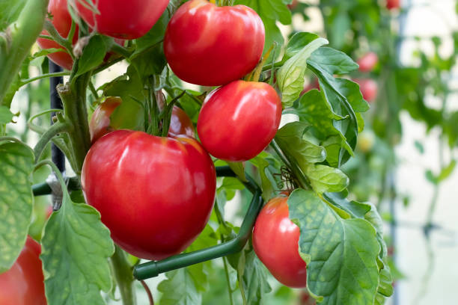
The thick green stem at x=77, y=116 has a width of 1.6 cm.
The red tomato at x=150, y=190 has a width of 9.6 cm.
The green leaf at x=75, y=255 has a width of 4.8 cm.
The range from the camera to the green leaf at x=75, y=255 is 51.6 cm.
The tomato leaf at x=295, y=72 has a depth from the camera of 54.3 cm.
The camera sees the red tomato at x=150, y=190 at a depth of 54.0 cm.
